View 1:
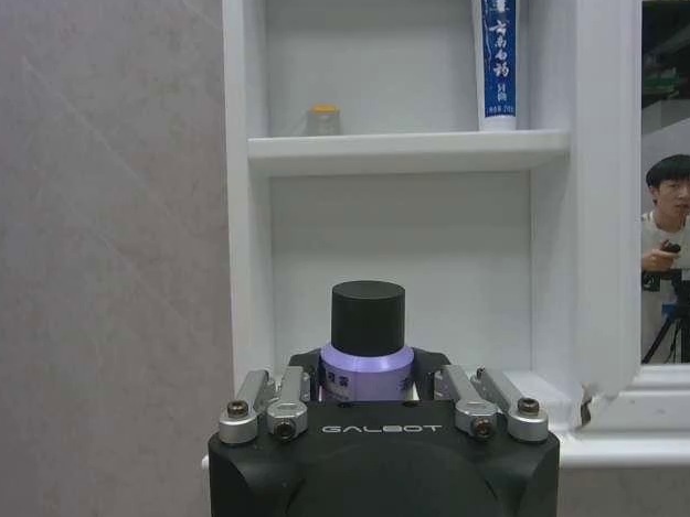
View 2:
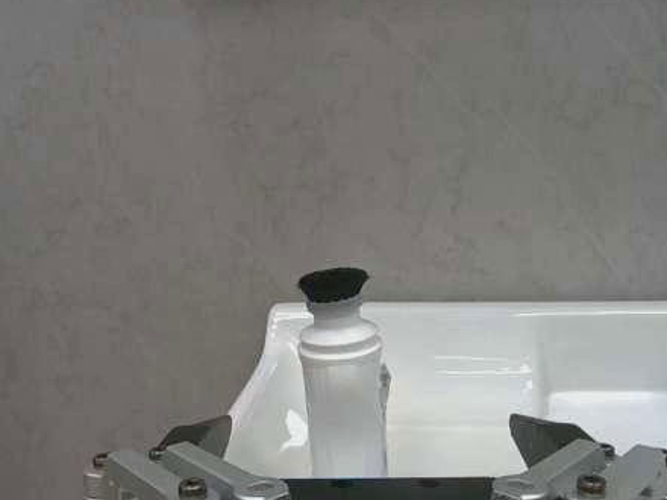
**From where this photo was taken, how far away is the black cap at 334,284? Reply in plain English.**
From the lens, the black cap at 334,284 is about 261 millimetres away.

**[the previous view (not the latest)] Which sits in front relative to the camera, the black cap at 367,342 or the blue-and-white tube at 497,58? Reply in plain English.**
Between the black cap at 367,342 and the blue-and-white tube at 497,58, the lens is nearest to the black cap.

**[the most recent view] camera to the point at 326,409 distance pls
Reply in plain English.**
From the lens, the point at 326,409 is about 257 millimetres away.

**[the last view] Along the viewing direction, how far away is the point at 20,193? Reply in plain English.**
In camera coordinates, the point at 20,193 has a depth of 520 millimetres.

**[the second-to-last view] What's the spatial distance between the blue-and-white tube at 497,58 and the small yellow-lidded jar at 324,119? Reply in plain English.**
Straight-line distance, the blue-and-white tube at 497,58 to the small yellow-lidded jar at 324,119: 166 millimetres.

